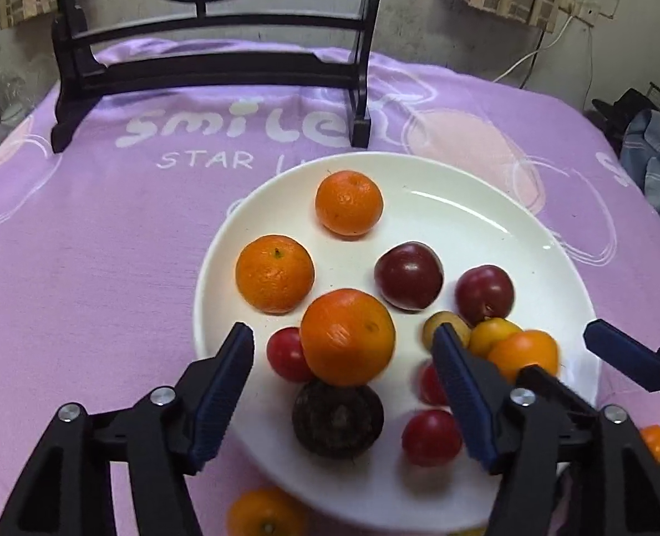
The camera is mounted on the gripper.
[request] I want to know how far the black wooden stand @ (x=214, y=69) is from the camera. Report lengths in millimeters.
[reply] 308 mm
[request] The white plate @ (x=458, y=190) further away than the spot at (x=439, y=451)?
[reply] yes
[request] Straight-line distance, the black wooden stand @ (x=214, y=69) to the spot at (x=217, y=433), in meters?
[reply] 0.357 m
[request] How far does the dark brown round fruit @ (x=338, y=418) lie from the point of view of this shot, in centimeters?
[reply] 14.6 cm
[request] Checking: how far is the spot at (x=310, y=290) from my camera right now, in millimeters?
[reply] 212 mm
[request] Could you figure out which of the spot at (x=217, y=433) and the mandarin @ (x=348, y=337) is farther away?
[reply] the mandarin @ (x=348, y=337)
